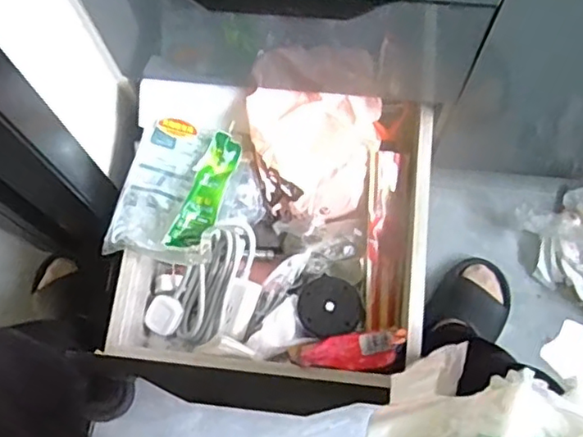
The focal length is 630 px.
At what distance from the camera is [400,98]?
0.895 metres

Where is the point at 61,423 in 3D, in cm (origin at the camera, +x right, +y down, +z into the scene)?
(-20.1, 18.0, 54.8)

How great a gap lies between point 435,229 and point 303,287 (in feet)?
1.077

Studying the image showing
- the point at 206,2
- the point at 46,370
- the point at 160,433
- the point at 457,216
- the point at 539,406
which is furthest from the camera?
the point at 457,216

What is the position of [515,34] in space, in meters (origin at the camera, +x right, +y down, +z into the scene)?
(0.393, -0.324, 1.098)

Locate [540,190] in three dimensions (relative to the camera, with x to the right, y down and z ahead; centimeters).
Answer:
(43.1, -4.8, 108.2)

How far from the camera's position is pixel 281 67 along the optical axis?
0.854 m

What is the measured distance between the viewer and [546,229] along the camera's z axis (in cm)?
102.0

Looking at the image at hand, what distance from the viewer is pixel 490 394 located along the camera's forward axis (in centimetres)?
47.7

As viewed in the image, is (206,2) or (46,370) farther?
(206,2)

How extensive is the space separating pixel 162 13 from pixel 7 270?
1.714 ft

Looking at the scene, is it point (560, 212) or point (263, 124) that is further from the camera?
point (560, 212)

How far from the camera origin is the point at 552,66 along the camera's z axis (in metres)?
1.095

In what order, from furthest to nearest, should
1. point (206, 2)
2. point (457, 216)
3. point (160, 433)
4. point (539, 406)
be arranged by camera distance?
point (457, 216), point (160, 433), point (206, 2), point (539, 406)

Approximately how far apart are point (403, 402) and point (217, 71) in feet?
1.752

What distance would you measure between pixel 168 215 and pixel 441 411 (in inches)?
17.76

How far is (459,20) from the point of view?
3.031 feet

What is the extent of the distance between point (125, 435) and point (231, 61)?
58.4 centimetres

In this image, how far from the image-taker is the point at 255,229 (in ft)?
2.926

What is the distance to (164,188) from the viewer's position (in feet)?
2.698

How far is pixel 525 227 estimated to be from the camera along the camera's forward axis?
41.13 inches

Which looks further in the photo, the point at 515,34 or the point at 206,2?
the point at 515,34

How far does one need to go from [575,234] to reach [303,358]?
518 mm
